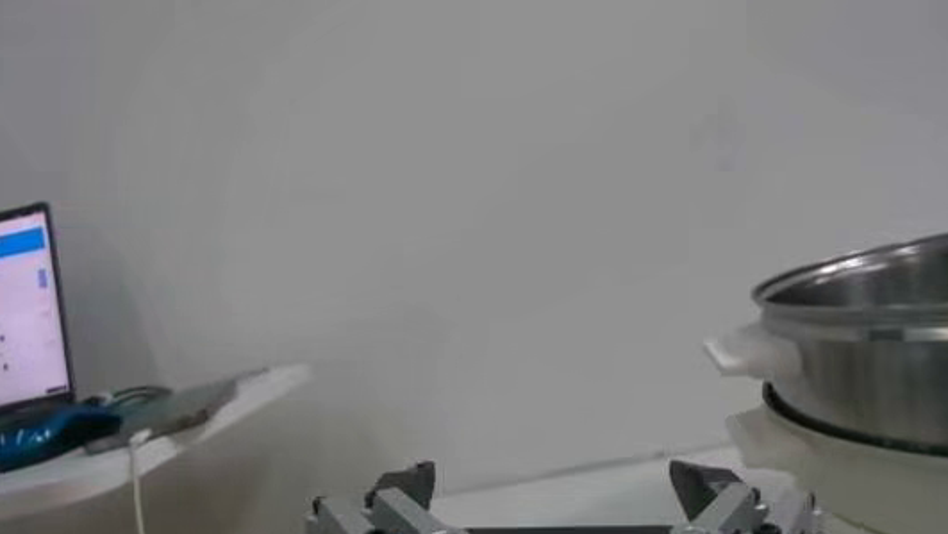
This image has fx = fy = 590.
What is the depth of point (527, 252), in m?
0.71
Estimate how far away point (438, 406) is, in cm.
75.6
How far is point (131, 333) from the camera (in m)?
0.80
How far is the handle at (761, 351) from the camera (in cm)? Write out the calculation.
Physical span ~ 5.7 cm
Opposite edges: (706, 351), (797, 351)
Span in the image = 797 - 706 = 91 px
Distance = focal length * physical span / span in the image = 590 * 5.7 / 91 = 37.0 cm
